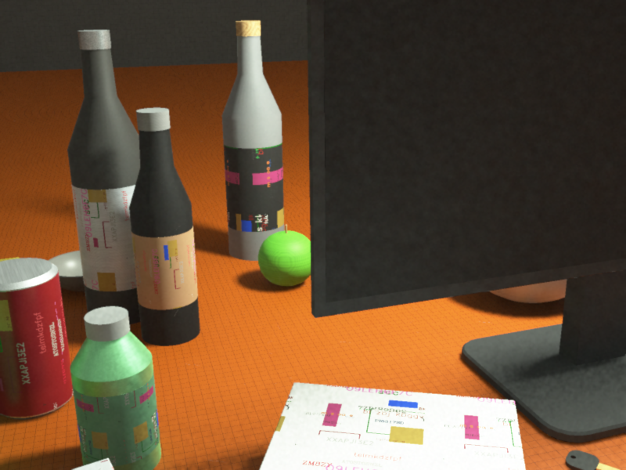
I want to know how far the can @ x=32, y=340 is from the camera.
A: 2.018 metres B: 0.577 metres C: 1.329 metres D: 0.876 metres
-> B
how far away is the bottle @ x=104, y=182 from the camera in this shot
A: 1.118 metres B: 0.715 metres
-> B
As seen in the photo, which lies farther from the camera: the surface at x=230, y=115 or the key @ x=584, y=461?
A: the key @ x=584, y=461 B: the surface at x=230, y=115
-> B
Can you see whether the surface at x=412, y=356 or the surface at x=109, y=390 is farther from the camera?
A: the surface at x=109, y=390 B: the surface at x=412, y=356
-> B
Camera-to-surface at x=90, y=313 range?
A: 2.051 metres B: 1.023 metres C: 0.510 metres
-> C
I want to know how far the surface at x=143, y=266 is from the camera.
A: 1.032 metres B: 0.697 metres C: 0.471 metres D: 1.528 metres
-> B
